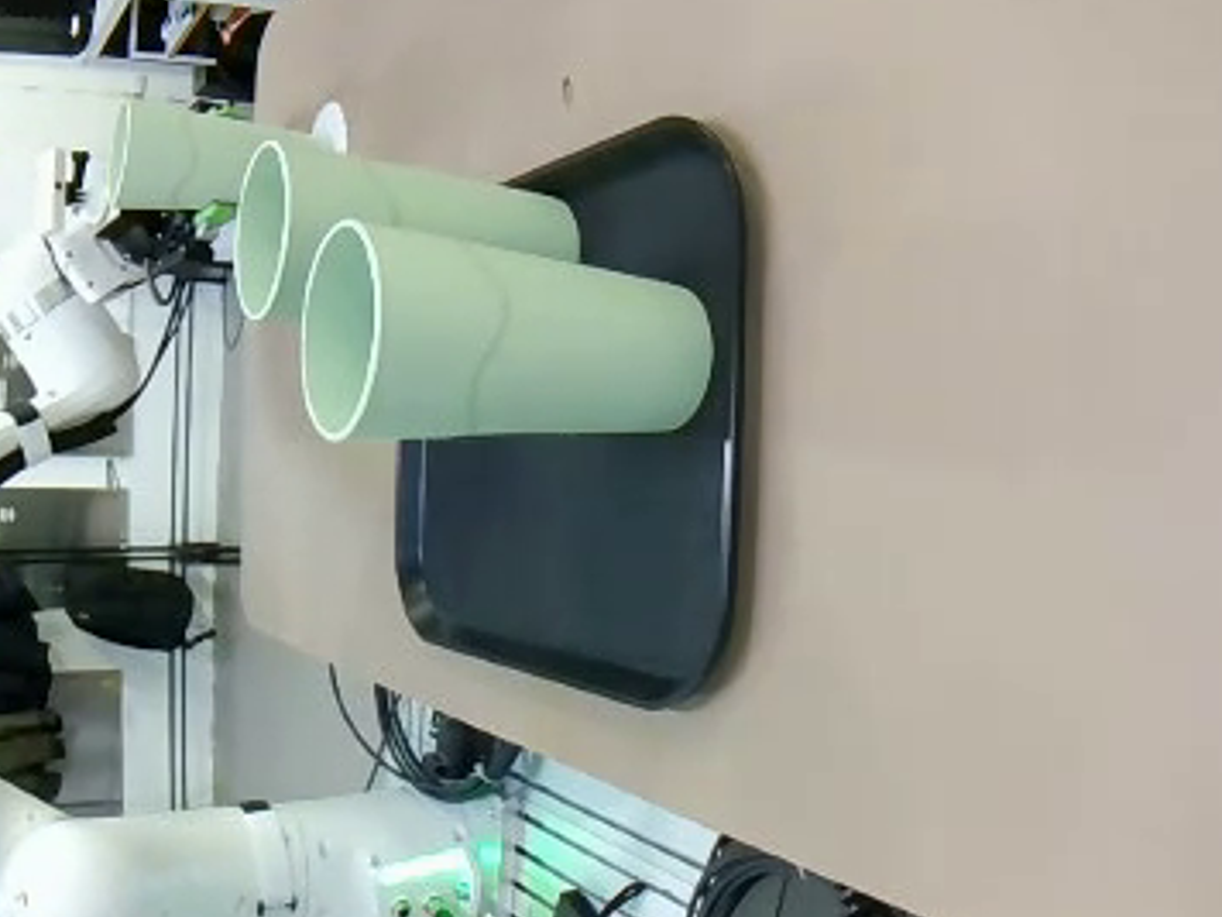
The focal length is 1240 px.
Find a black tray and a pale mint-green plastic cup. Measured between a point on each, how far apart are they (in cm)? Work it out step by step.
Black tray: pixel (568, 558), depth ~ 63.3 cm
Pale mint-green plastic cup: pixel (437, 334), depth ~ 44.9 cm
Offset across the image ~ 9.5 cm
Depth offset = 63.3 - 44.9 = 18.4 cm
Distance = sqrt(offset across the image**2 + depth offset**2) = sqrt(9.5**2 + 18.4**2) = 20.7 cm
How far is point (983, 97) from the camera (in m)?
0.370
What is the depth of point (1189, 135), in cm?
29.9
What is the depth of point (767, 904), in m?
0.701
